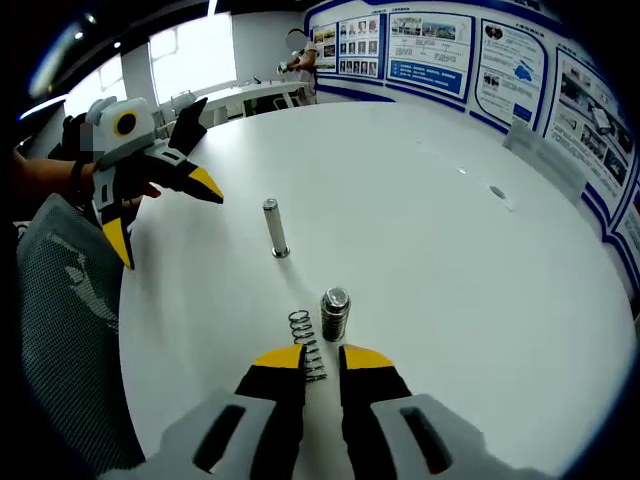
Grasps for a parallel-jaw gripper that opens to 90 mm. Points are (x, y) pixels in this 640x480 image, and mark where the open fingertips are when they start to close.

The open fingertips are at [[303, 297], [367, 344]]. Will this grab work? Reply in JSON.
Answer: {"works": true}

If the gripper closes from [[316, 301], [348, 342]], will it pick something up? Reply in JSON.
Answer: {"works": true}

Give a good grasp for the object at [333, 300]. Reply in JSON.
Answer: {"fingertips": [[303, 317], [364, 322]]}

